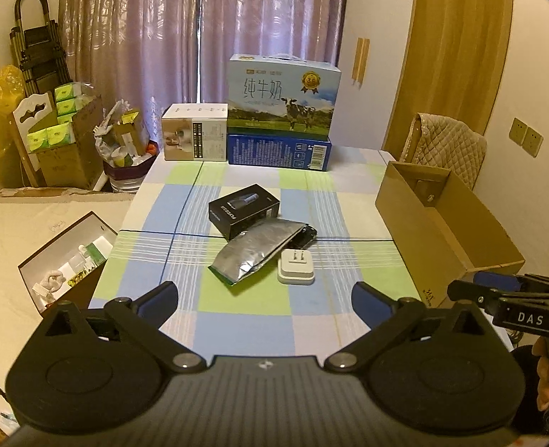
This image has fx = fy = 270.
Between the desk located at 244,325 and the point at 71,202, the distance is 105.5 centimetres.
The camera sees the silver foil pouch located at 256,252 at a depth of 44.5 centimetres.
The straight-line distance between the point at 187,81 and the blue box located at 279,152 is 115.3 centimetres.
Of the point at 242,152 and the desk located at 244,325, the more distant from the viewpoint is the point at 242,152.
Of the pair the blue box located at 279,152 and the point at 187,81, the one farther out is the point at 187,81.
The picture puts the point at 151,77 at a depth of 139.4 centimetres.
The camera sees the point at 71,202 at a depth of 93.7 centimetres.
